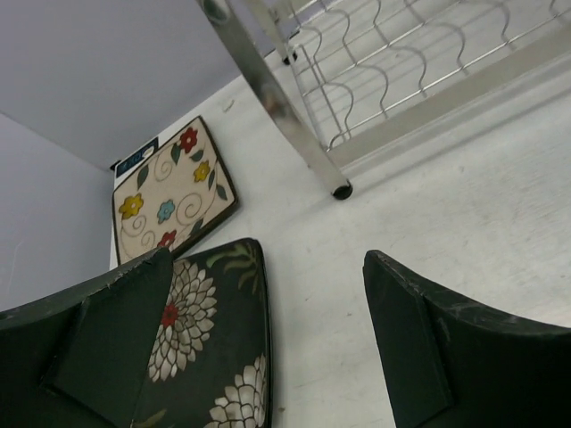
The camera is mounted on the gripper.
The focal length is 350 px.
> For this image, determine the depth of the spot at x=246, y=56.
Options: 16.5 in | 9.9 in
9.9 in
> Is the spot at x=37, y=320 or the spot at x=296, y=333 the nearer one?
Options: the spot at x=296, y=333 | the spot at x=37, y=320
the spot at x=37, y=320
> Is the gap between the camera and the spot at x=473, y=263 smaller than 16 in?
Options: No | Yes
Yes
